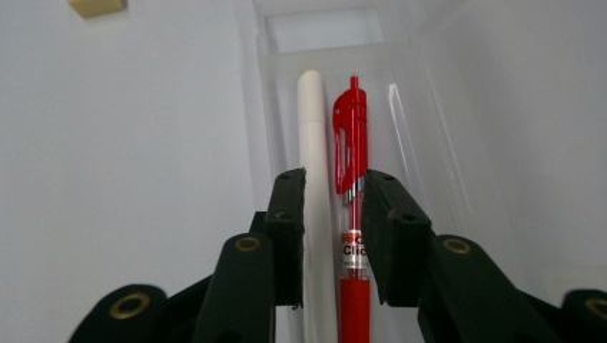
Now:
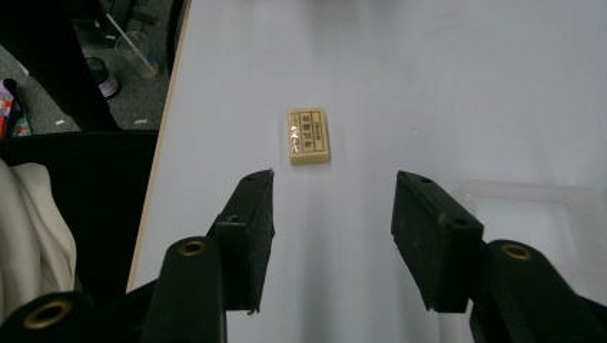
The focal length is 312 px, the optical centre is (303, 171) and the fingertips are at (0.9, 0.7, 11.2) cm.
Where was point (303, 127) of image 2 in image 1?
out of view
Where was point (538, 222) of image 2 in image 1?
[348, 27]
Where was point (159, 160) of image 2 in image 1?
out of view
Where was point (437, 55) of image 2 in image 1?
out of view
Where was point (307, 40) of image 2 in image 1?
out of view
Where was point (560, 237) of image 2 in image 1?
[370, 38]
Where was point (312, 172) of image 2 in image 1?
[108, 22]
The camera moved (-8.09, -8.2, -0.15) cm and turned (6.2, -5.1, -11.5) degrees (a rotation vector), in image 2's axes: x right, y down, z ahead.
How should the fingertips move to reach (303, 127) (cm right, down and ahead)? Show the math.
Same point in image 1: out of view, so can't triangulate
Depth by eye ≈ 18.7 cm
Right of the camera = (x - centre x) · depth / focal length = (303 - 303) · 18.7 / 312 = 0.0 cm
Down from the camera = (y - centre y) · depth / focal length = (127 - 171) · 18.7 / 312 = -2.6 cm
From the fingertips = (right, down, depth) - fingertips = (0.0, -2.6, 18.7) - (0.9, 0.7, 11.2) = (-0.9, -3.3, 7.5) cm
Is that point where the fingertips would close? no
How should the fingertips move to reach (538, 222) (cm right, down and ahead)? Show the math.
Same point in image 1: (348, 27)
Lens distortion: small
Corrected for the turn = (348, 27) rotated by (-6.2, 5.1, 11.5) degrees = (398, 78)
Parallax in y = 78 - 222 = -144 px
Pixels from centre = 78 - 171 = -93 px
Depth = (focal length · move down - pixels from centre · move ahead) / parallax = (312 · (-8.2) - (-93) · (-0.15)) / (-144) = (-2558.4 - 13.95) / (-144) = -2572.35 / (-144) = 17.9 cm
Right of the camera ≈ 13.7 cm
Down from the camera ≈ 2.9 cm
From the fingertips = (right, down, depth) - fingertips = (13.7, 2.9, 17.9) - (0.9, 0.7, 11.2) = (12.8, 2.2, 6.7) cm
Is that point where the fingertips would close? no
